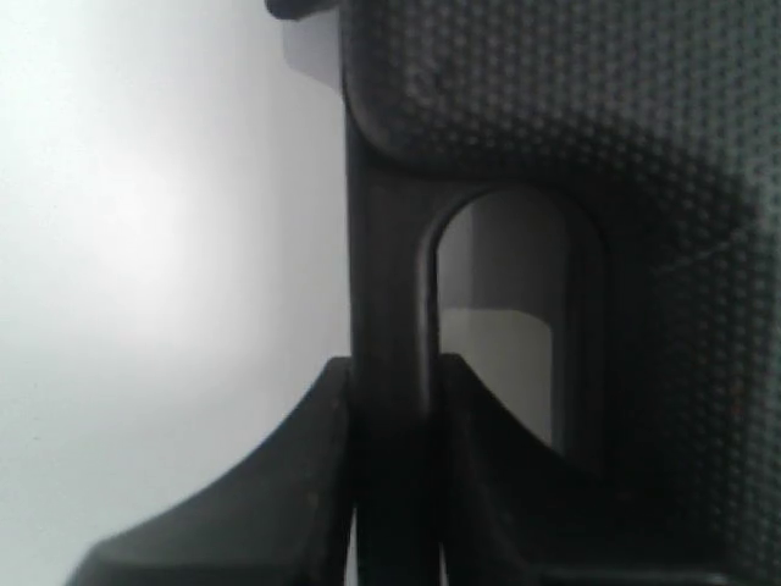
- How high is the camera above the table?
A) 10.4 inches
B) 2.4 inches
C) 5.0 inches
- C
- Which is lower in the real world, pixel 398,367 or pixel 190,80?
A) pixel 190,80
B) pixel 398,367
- A
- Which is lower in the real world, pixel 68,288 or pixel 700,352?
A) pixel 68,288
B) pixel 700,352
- A
